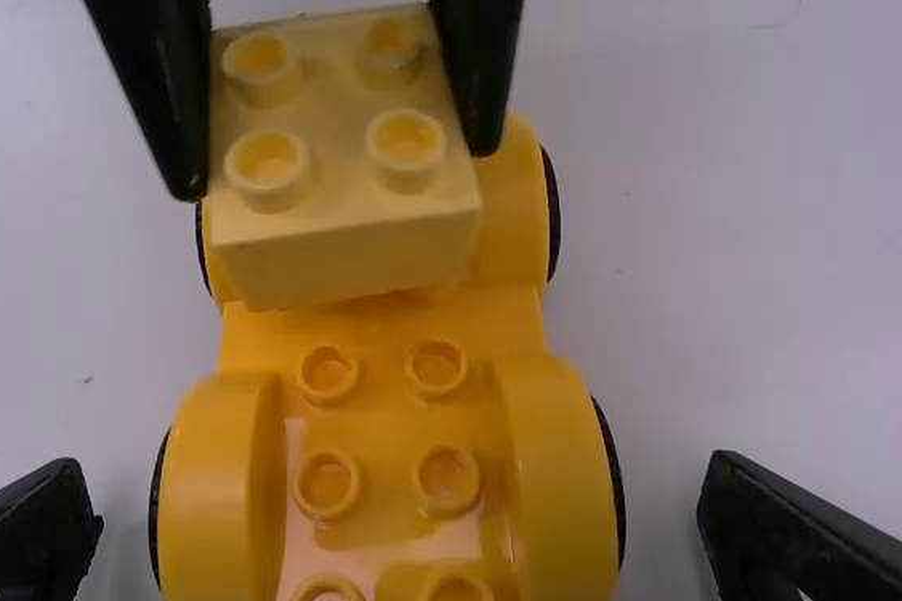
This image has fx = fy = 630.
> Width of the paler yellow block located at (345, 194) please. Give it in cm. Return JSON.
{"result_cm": 3.0}
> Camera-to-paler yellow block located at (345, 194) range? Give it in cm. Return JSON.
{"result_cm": 7.5}
